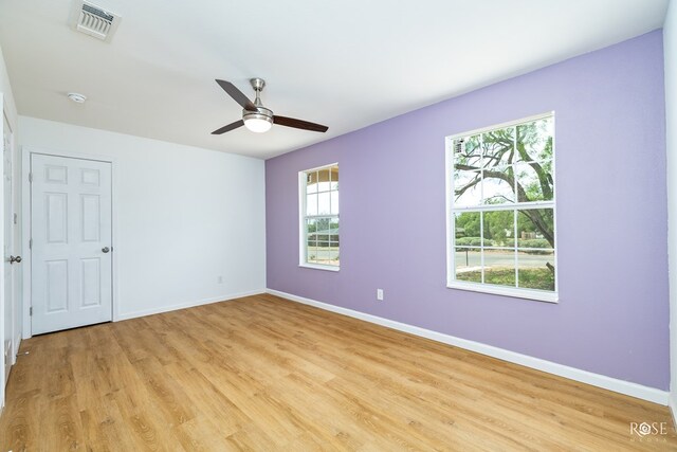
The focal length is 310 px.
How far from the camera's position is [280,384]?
240cm

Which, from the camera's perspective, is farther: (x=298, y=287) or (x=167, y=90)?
(x=298, y=287)

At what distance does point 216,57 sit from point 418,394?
2.90 metres

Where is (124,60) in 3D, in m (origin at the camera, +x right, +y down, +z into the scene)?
(-1.64, -1.27, 2.37)

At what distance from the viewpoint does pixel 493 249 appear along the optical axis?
2.92 meters

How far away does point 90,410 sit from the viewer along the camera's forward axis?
2.09m

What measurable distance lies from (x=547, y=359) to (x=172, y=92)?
4041mm

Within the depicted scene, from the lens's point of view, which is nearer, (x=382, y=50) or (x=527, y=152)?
(x=382, y=50)

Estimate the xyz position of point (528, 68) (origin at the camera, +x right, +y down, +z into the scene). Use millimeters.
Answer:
(1562, -1297, 2547)

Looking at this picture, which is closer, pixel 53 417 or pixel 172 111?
pixel 53 417

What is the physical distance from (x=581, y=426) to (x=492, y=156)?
2.16 m

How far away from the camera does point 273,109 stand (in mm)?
3354

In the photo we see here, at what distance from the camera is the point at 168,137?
4.34m

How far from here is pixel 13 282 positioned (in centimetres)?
293

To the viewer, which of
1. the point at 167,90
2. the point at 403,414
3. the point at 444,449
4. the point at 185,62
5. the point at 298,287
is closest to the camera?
the point at 444,449

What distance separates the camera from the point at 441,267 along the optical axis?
3223mm

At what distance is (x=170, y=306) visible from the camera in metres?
4.60

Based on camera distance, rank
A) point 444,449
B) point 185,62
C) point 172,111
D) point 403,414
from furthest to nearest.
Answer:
point 172,111
point 185,62
point 403,414
point 444,449

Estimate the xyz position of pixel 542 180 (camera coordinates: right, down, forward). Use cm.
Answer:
(173, -39, 263)

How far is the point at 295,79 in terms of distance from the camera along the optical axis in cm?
271

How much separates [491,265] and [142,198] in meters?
4.52

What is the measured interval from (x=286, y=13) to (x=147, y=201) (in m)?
3.63

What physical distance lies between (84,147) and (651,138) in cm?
563
